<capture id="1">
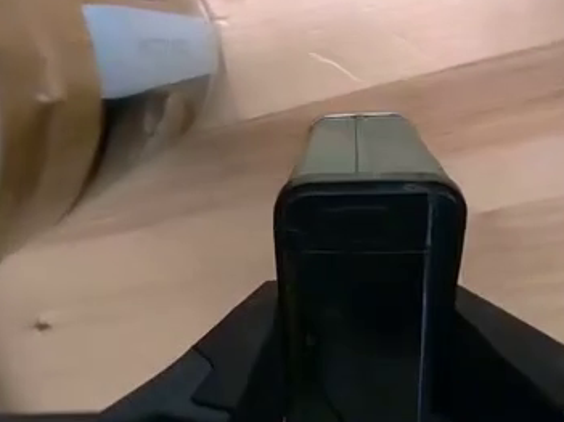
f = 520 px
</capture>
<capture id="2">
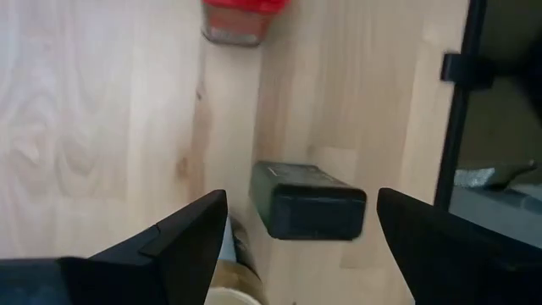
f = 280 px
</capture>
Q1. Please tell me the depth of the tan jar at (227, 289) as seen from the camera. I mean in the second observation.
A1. roughly 0.12 m

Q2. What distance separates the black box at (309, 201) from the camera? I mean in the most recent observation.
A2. roughly 0.15 m

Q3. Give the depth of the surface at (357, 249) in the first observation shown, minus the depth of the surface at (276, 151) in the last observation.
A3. -0.15 m

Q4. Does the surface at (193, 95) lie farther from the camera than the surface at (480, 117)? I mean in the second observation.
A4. no

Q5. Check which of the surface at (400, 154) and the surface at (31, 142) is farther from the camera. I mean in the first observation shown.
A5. the surface at (400, 154)

